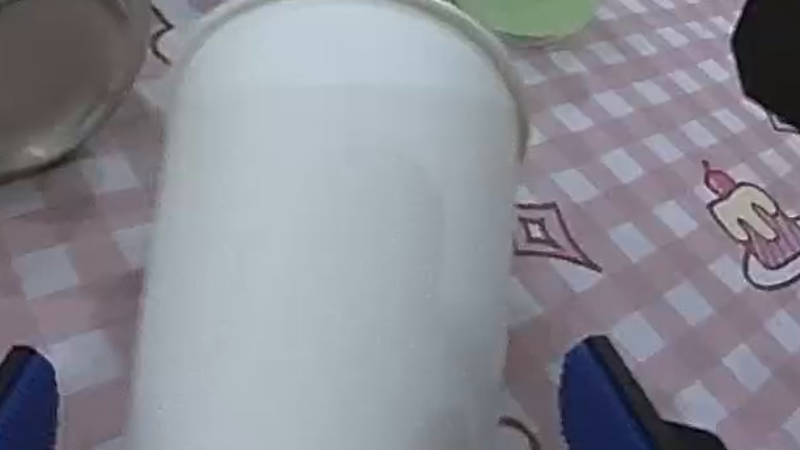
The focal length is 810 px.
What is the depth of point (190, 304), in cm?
11.4
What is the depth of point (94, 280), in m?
0.167
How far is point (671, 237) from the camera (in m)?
0.215
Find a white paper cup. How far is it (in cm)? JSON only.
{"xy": [323, 327], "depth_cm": 10.5}
